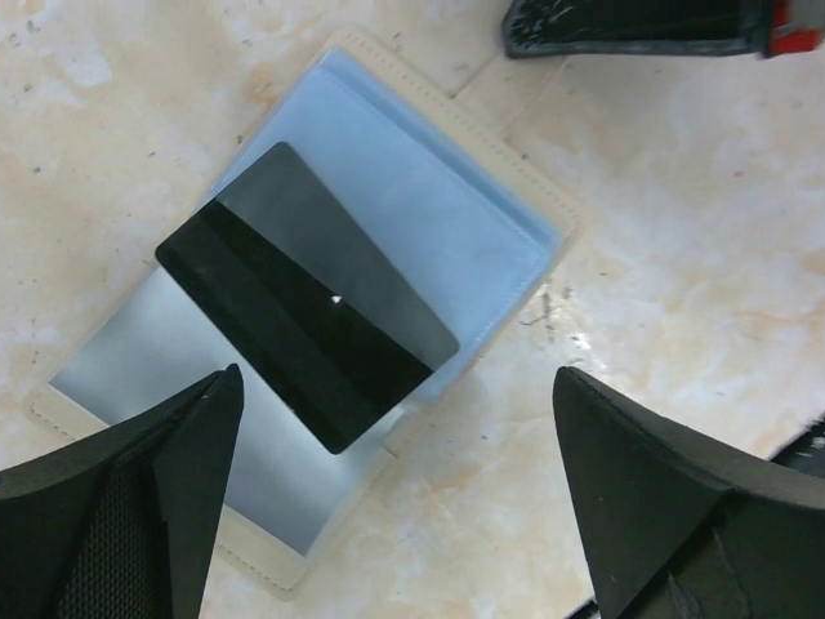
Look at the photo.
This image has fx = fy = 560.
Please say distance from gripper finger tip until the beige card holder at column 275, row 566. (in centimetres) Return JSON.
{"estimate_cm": 8.5}
